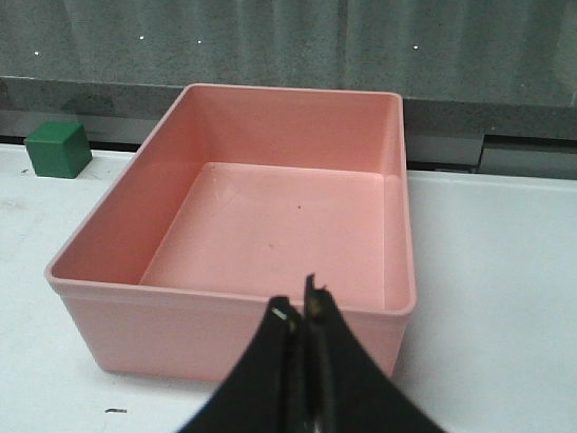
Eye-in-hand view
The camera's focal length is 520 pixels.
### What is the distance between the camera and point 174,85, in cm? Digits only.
59.5

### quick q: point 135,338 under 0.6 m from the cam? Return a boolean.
true

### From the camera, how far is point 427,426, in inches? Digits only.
2.7

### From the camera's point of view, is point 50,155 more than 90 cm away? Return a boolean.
false

